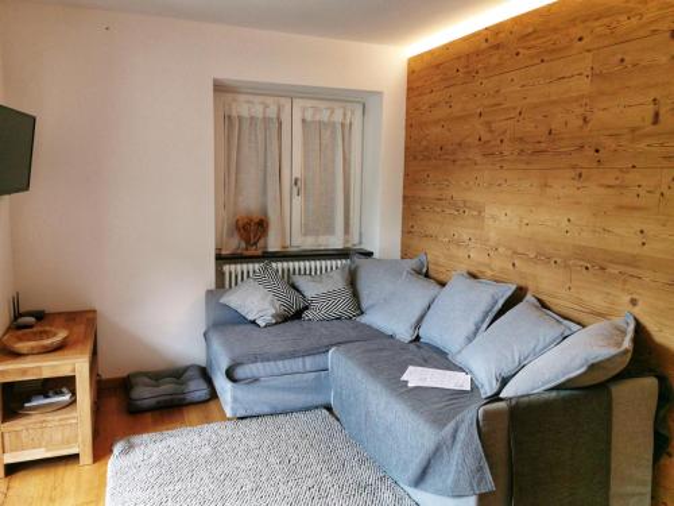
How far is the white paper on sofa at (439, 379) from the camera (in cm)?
278.9
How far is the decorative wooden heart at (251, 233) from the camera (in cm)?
422.7
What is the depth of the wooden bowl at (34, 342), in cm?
287.9
